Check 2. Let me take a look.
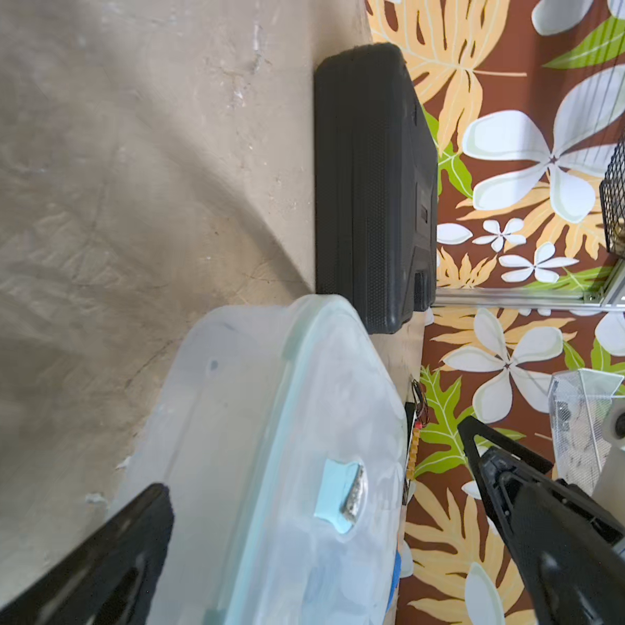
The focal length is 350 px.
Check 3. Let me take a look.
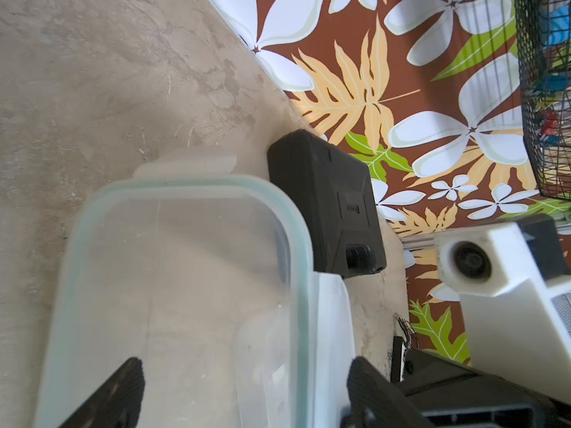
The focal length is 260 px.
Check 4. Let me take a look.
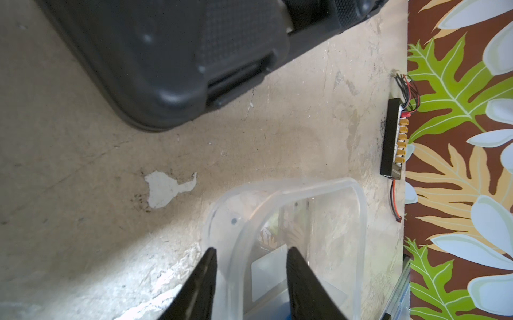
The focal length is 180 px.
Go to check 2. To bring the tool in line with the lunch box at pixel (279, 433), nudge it left.
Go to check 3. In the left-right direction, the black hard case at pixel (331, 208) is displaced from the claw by 10 centimeters right.
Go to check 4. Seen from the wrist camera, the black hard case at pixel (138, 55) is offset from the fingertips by 3 centimeters left.
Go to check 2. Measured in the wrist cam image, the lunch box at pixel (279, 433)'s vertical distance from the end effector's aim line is 1 centimeter up.
